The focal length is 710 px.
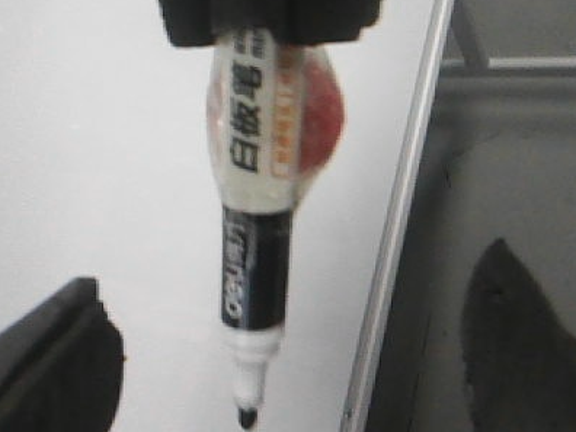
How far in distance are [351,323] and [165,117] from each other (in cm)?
17.9

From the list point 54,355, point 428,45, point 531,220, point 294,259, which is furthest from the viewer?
point 531,220

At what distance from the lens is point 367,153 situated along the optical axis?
0.493 m

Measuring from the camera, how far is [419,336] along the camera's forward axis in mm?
1192

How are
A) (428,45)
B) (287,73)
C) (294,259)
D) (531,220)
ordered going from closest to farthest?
(287,73)
(294,259)
(428,45)
(531,220)

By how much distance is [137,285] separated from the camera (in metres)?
0.403

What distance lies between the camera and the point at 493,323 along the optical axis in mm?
110

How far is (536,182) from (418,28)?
747 mm

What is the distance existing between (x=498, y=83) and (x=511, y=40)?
3.69 inches

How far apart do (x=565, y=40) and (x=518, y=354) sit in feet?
4.282

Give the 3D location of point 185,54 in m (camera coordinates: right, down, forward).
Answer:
(-0.063, -0.098, 0.430)

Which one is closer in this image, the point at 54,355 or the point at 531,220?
the point at 54,355

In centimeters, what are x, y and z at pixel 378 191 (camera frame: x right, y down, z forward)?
(6.3, -1.7, 49.5)

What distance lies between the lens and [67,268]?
38.5cm

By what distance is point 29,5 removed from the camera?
385 millimetres

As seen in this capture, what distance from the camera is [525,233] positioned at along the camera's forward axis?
3.868 ft

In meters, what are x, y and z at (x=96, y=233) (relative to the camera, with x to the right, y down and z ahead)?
(-0.105, 0.009, 0.394)

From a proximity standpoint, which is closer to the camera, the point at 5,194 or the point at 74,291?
the point at 74,291

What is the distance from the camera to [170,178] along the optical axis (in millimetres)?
418

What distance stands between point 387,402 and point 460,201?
36.1cm

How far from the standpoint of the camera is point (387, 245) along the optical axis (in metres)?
0.494

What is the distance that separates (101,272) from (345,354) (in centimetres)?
16.7
